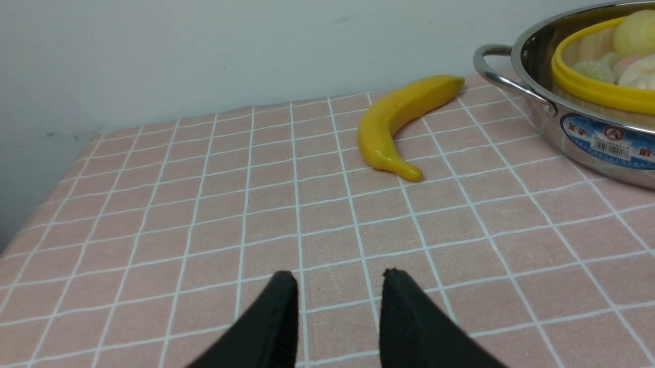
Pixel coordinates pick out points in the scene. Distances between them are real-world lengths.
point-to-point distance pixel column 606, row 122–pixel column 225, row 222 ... 285 millimetres.
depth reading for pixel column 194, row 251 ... 354 millimetres.
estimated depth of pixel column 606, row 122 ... 306 millimetres.
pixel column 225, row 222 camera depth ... 377 millimetres.
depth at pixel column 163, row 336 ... 293 millimetres.
